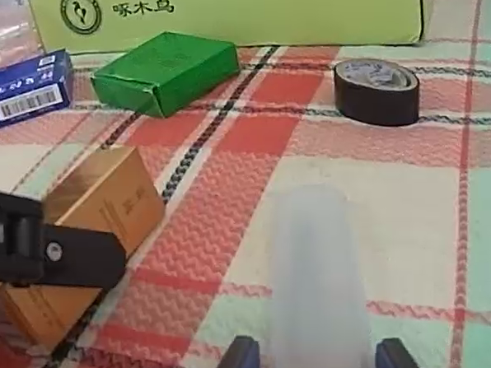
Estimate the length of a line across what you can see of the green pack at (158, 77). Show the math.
Real size ≈ 7.3 cm
Opposite edges: (109, 106), (222, 41)
Size in the image = sqrt((222 - 109)^2 + (106 - 41)^2) = 130 px
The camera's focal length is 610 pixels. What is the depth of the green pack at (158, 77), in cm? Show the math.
Depth = focal length * real size / size in the image = 610 * 7.3 / 130 = 34.3 cm
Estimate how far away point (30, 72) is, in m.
0.348
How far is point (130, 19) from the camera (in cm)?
38.2
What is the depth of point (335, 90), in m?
0.297
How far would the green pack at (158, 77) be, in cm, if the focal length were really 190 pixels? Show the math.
Depth = focal length * real size / size in the image = 190 * 7.3 / 130 = 10.7 cm
